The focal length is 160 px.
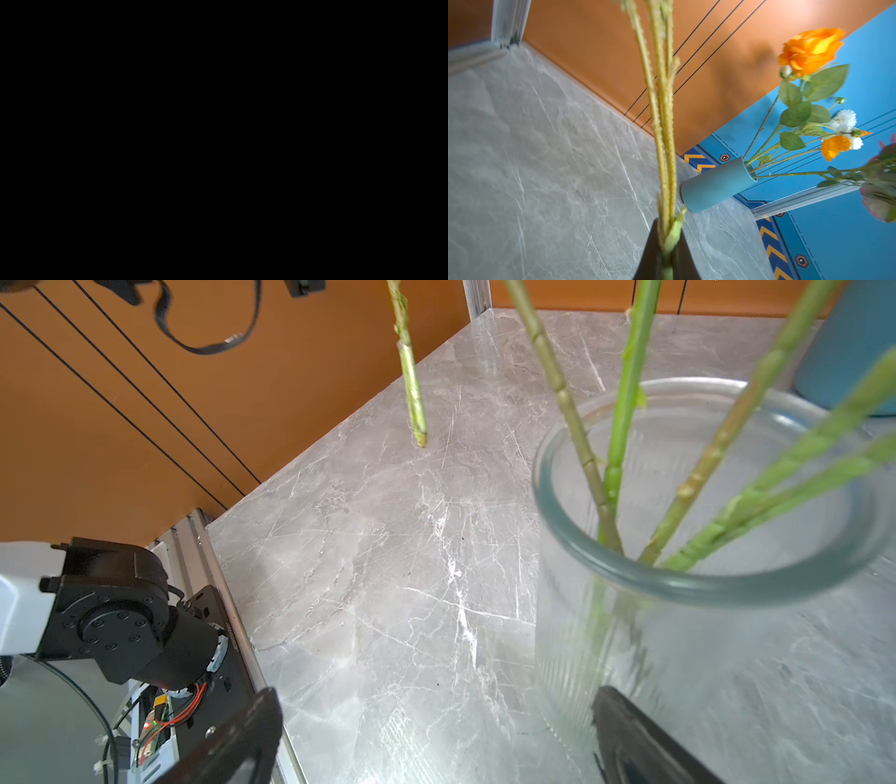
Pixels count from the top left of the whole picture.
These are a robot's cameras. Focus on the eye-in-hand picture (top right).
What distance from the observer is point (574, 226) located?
0.890 ft

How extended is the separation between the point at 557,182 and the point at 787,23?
0.58 meters

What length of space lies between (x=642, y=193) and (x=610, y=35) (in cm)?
38.7

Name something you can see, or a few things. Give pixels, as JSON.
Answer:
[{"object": "orange poppy sprig", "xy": [662, 120]}]

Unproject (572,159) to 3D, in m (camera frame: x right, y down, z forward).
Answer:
(-0.196, 0.043, 0.329)

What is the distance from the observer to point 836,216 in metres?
0.66

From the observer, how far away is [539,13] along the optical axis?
1.238 ft

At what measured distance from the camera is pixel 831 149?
1.195 feet

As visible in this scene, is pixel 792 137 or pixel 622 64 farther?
pixel 622 64

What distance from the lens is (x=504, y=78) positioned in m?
0.32

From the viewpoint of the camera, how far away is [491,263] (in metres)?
0.19

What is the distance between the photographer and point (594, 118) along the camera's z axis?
42.4 cm

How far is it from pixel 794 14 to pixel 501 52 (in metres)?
0.66

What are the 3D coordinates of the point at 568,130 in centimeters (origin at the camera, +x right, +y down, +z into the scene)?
(-22.1, -1.4, 35.6)

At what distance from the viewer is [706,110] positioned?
0.52m

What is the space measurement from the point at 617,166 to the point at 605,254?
172mm

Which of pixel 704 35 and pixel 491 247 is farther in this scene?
pixel 704 35

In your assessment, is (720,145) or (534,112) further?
(720,145)
